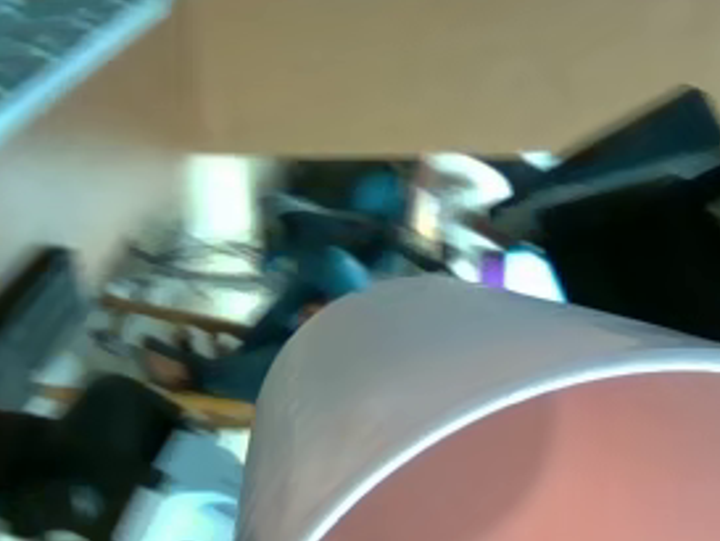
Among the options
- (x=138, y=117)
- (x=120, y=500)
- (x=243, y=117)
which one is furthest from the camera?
(x=243, y=117)

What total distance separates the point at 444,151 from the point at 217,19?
0.897 feet

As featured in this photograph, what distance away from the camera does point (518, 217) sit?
23.5 centimetres

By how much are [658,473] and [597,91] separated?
30.59 inches

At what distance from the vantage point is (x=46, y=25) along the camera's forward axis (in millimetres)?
564

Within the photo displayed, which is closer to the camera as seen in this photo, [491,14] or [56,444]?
[56,444]

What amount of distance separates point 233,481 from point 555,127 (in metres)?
0.56

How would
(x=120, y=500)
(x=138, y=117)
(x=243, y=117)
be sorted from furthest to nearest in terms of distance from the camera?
(x=243, y=117)
(x=138, y=117)
(x=120, y=500)

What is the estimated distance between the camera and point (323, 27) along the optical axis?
2.863ft

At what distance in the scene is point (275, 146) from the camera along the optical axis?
95.5 centimetres

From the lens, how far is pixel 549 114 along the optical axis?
0.88 meters

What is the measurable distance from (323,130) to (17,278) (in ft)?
1.40

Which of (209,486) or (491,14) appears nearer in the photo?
(209,486)

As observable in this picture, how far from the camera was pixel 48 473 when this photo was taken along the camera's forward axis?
1.398 feet

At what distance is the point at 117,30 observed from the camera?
664 millimetres

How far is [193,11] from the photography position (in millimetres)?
883

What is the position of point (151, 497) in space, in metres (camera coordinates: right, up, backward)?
(-0.107, -0.116, -0.426)

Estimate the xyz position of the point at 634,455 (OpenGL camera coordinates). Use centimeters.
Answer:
(4.0, -2.7, -13.4)

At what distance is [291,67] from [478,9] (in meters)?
0.20

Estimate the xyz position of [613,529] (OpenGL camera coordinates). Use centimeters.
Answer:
(3.7, -3.9, -13.5)

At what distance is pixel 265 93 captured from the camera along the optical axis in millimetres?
921

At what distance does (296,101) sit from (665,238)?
2.252 feet
